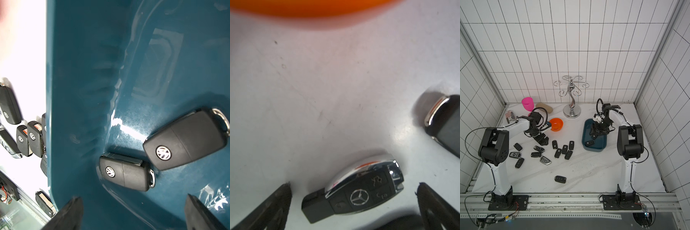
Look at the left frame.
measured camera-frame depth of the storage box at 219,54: 9 centimetres
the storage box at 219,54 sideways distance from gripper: 6 centimetres right
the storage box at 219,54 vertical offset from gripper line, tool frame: 9 centimetres up
